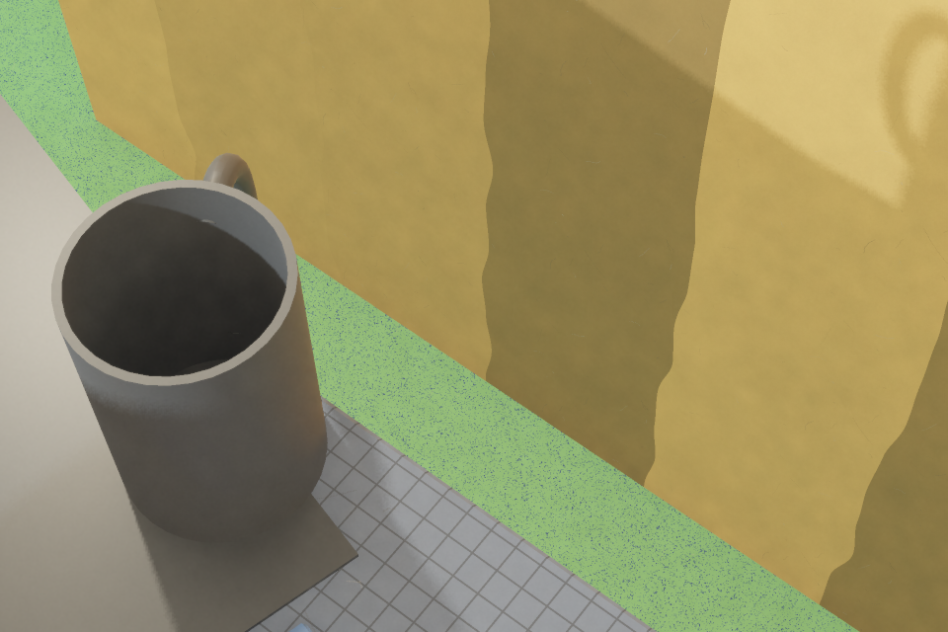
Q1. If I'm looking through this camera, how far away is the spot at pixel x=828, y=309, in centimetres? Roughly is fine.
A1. Somewhere near 101 cm.

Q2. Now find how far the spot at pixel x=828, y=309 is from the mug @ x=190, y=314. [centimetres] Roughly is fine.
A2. It's about 52 cm.

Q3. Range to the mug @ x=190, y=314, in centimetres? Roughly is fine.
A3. I'd say 59 cm.

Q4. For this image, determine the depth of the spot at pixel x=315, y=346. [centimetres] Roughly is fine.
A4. About 143 cm from the camera.

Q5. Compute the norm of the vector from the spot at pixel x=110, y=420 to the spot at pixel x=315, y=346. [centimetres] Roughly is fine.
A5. approx 90 cm

